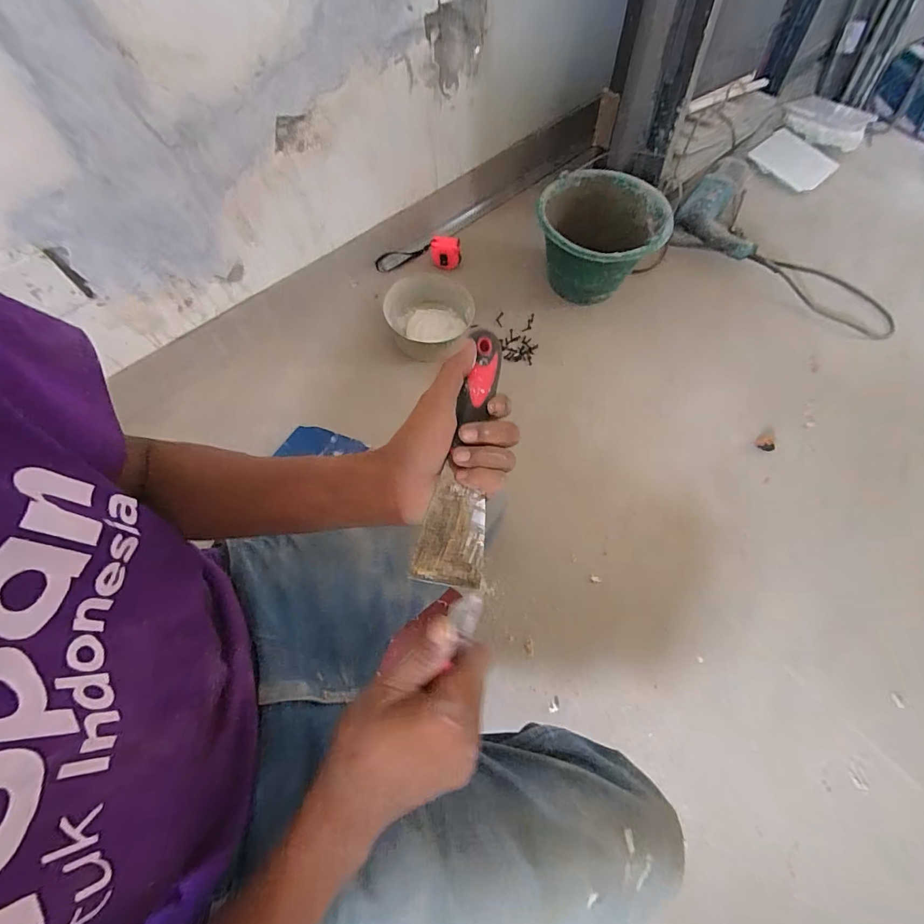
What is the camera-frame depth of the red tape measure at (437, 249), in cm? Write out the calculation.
Opposite edges: (376, 258), (461, 255)
Real size across the line of sight ≈ 20.5 cm
Apparent size = √((461 - 376)² + (258 - 255)²) = 85 px
Focal length ≈ 430 px
Distance = focal length · real size / apparent size = 430 · 20.5 / 85 = 103.7 cm
